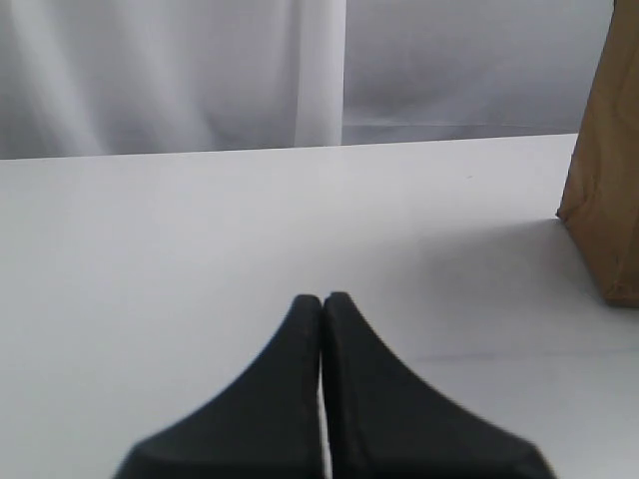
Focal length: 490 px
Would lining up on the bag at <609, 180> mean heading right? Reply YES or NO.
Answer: YES
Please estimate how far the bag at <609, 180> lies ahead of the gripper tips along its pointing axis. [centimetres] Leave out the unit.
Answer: 27.0
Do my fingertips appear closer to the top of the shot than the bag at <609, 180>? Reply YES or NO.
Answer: NO
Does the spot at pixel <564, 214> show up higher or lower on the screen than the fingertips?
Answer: higher
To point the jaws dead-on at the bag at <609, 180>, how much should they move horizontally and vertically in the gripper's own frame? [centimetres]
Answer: right by 22.4 and down by 3.6
